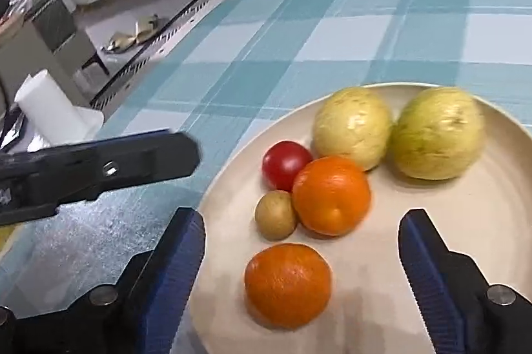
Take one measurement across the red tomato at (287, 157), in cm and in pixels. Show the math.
True size ≈ 2.8 cm
Opposite edges: (269, 183), (298, 143)
Apparent size = √((298 - 269)² + (183 - 143)²) = 49 px
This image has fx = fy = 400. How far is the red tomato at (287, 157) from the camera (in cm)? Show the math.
Distance = focal length × true size / apparent size = 400 × 2.8 / 49 = 22.9 cm
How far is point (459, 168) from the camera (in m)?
0.184
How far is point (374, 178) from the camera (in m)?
0.218
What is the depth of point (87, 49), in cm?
148.7
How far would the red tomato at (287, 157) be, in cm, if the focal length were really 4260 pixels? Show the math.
Distance = focal length × true size / apparent size = 4260 × 2.8 / 49 = 243.4 cm
